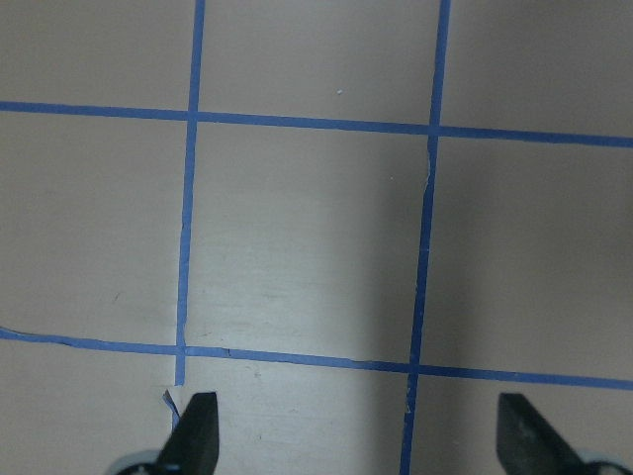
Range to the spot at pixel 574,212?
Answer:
0.449 m
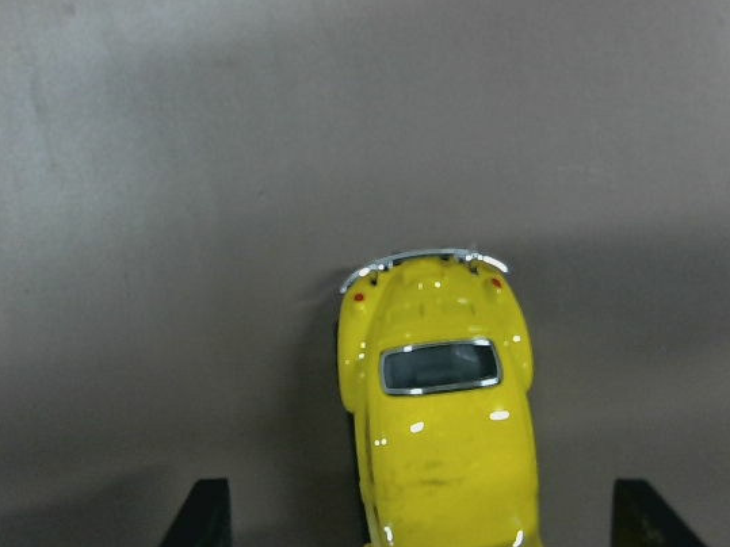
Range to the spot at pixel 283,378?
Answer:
0.172 m
